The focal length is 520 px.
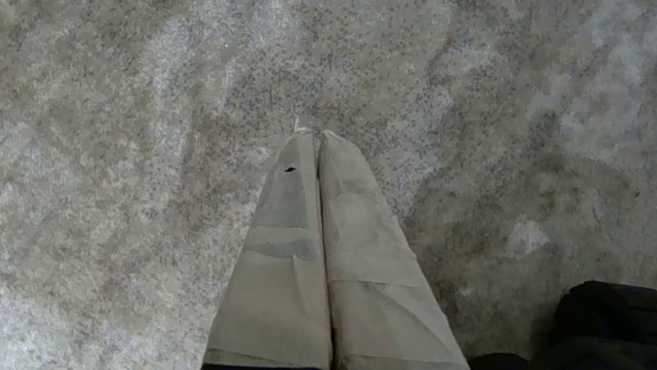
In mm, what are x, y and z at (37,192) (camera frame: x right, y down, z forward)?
(-296, 8, 488)

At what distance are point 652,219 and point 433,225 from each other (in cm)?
22.3

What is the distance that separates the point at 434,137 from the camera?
52.2 centimetres

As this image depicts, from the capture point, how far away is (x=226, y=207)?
1.679 ft

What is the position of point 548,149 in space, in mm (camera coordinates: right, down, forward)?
(215, -36, 536)

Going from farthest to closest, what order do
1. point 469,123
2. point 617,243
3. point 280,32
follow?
point 617,243
point 469,123
point 280,32

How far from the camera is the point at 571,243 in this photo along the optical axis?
557mm

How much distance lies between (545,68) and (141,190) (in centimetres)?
41.5

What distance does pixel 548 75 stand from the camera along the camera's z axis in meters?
0.523

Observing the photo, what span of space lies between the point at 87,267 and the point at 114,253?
0.109ft

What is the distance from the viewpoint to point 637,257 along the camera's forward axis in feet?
1.862

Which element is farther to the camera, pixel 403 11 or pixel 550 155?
pixel 550 155

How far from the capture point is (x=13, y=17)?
0.456 metres

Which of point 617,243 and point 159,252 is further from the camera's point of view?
point 617,243

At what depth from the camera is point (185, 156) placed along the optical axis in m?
0.498

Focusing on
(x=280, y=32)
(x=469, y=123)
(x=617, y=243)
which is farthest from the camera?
(x=617, y=243)

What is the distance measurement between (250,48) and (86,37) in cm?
15.9

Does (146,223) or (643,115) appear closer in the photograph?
(146,223)

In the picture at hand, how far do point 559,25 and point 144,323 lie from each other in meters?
0.511

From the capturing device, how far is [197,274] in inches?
20.53

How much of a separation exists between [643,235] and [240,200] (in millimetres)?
413

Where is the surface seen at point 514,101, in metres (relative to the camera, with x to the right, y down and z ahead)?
(0.179, -0.082, 0.524)

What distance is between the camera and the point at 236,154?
0.503 metres
